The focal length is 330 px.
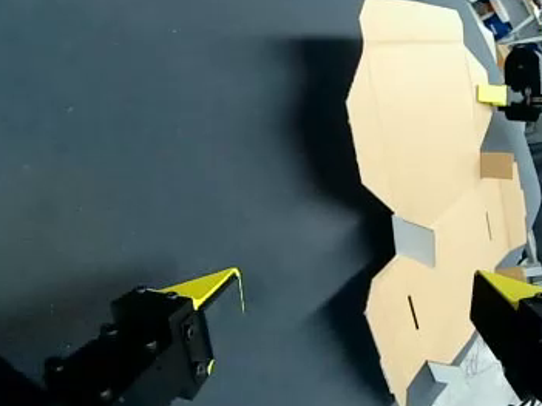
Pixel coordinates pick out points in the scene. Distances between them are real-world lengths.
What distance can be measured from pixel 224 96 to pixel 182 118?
0.125 feet

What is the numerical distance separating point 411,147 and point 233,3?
20.3cm

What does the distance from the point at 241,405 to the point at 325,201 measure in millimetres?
172

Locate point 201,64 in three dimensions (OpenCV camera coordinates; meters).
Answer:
(-0.056, -0.100, 0.226)

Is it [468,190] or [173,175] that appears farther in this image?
[468,190]

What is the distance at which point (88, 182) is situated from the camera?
17.6cm

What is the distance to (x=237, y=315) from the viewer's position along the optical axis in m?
0.209

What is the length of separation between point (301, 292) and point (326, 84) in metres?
0.187

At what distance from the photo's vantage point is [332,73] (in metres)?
0.295

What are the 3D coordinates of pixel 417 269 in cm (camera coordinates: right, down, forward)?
(13.8, 6.8, 28.9)

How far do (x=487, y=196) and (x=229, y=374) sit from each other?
1.298ft

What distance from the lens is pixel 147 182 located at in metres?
0.195

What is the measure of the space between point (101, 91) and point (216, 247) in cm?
12.7

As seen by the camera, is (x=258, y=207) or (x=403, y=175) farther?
(x=403, y=175)

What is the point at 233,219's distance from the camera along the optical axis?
22.1 centimetres

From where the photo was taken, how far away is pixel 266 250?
229 millimetres

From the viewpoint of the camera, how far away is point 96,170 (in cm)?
17.9

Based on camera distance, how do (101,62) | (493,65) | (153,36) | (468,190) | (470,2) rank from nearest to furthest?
(101,62) → (153,36) → (468,190) → (493,65) → (470,2)

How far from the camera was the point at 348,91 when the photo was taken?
0.986ft

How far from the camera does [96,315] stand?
16.4cm

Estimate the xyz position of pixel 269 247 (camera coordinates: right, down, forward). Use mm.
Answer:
(-2, 32, 231)

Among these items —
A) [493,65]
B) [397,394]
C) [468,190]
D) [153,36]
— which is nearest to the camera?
[153,36]

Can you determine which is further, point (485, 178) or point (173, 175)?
point (485, 178)
